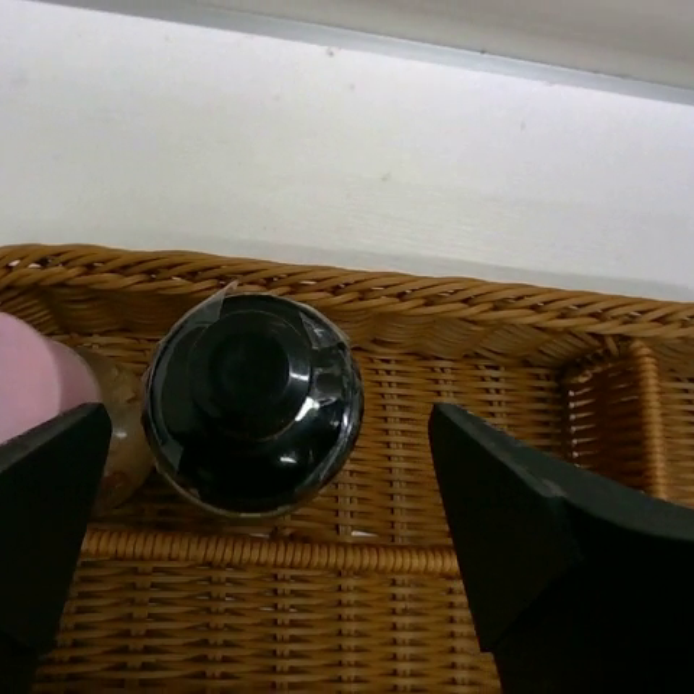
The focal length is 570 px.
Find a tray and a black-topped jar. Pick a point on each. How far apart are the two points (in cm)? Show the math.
Tray: at (334, 596), depth ~ 23.4 cm
Black-topped jar: at (255, 383), depth ~ 13.4 cm
Gap in the image plane ~ 9.8 cm
Depth gap = 23.4 - 13.4 = 10.0 cm
Distance = sqrt(gap in the image plane**2 + depth gap**2) = sqrt(9.8**2 + 10.0**2) = 14.0 cm
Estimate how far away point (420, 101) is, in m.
0.318
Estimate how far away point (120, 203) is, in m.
0.280
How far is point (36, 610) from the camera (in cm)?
11.0
